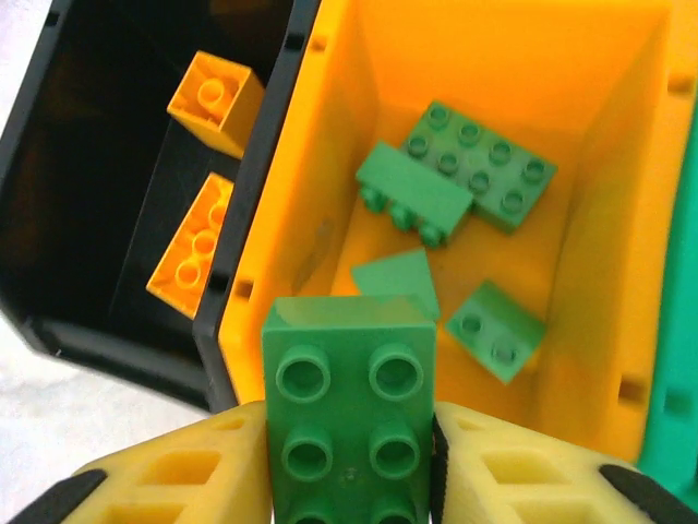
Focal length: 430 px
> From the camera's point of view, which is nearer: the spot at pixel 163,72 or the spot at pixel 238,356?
spot at pixel 238,356
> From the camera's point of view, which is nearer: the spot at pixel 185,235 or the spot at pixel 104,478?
spot at pixel 104,478
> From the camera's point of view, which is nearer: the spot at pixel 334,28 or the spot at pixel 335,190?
spot at pixel 334,28
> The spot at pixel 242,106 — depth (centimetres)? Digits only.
19.9
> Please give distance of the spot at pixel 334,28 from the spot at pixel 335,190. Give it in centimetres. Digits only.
6.1
